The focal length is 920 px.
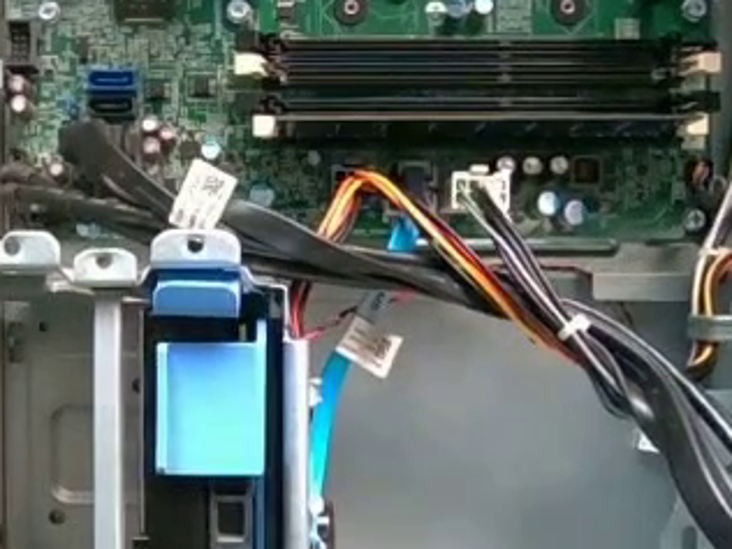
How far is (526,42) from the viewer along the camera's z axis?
32.7 centimetres

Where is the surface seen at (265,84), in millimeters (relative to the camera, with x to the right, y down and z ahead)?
(-34, -63, 308)

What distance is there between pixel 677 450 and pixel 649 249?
0.114 meters

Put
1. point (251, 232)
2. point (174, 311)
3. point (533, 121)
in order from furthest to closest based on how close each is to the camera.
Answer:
point (533, 121), point (251, 232), point (174, 311)

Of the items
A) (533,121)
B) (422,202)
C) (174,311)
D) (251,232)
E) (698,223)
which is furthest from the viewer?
(698,223)

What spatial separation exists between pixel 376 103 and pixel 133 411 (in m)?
0.165

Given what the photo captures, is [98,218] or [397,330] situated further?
[397,330]

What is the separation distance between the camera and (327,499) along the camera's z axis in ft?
1.096

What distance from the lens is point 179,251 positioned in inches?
6.89

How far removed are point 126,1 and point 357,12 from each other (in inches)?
3.16

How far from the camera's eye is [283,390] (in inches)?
7.46

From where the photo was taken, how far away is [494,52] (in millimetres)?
323

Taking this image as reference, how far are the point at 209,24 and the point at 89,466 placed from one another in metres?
0.163

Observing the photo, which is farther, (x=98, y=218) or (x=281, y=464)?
(x=98, y=218)

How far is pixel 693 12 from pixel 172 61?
18.0cm

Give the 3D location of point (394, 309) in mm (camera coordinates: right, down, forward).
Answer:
(10, 13, 341)

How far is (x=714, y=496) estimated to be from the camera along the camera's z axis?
0.228m

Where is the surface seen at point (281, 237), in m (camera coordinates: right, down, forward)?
(-0.024, -0.010, 0.255)

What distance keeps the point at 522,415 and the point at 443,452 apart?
1.26 inches

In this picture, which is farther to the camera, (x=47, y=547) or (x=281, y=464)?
(x=47, y=547)

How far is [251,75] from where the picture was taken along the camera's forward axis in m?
0.304

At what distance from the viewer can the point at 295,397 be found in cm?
18.9

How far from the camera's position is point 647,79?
32.6 centimetres
